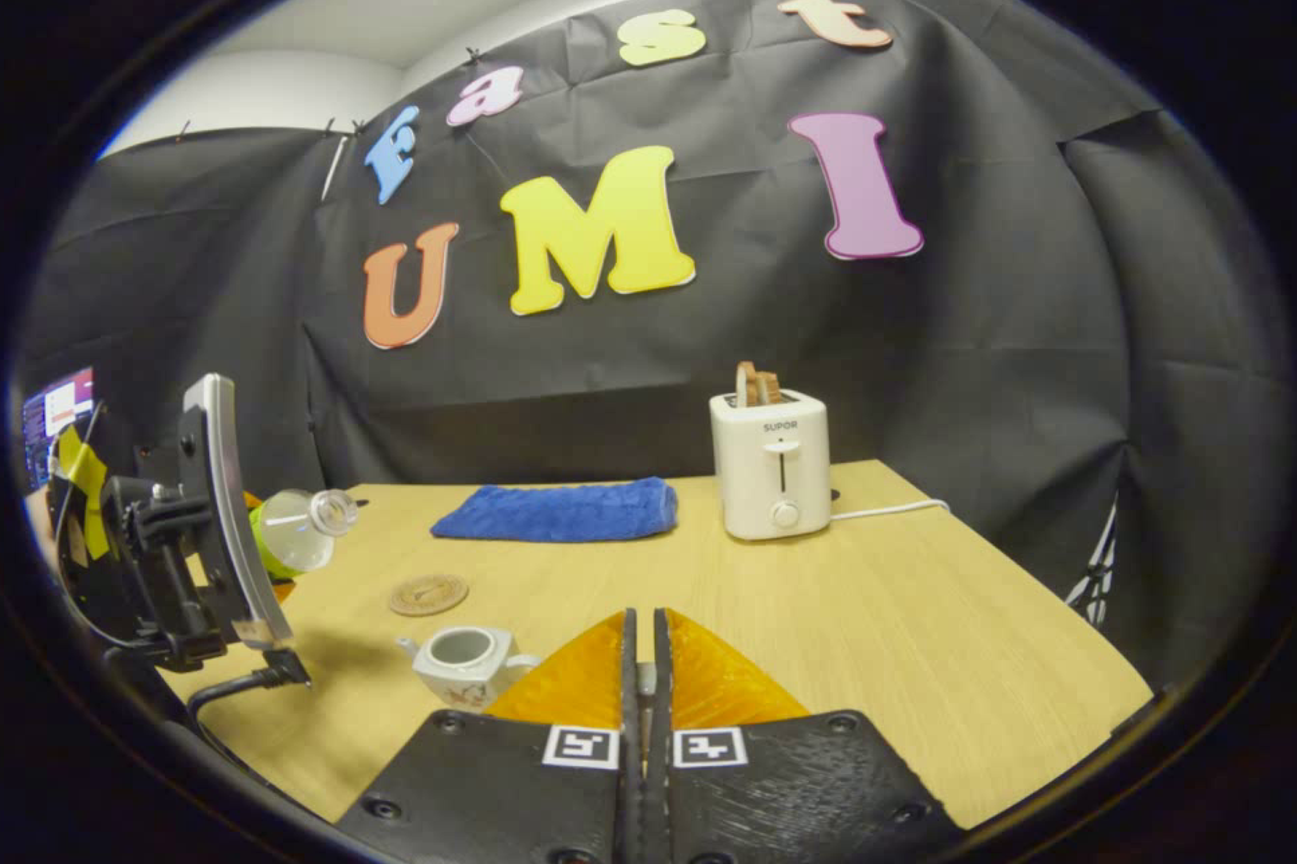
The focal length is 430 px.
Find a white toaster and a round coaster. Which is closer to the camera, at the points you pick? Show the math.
White toaster: pixel (770, 438), depth ≈ 43.8 cm
Round coaster: pixel (429, 592), depth ≈ 38.3 cm
Comparison: 38.3 < 43.8
Closer: round coaster
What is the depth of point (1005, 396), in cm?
50.3
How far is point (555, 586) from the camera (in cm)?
40.5
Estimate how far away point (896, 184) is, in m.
0.476
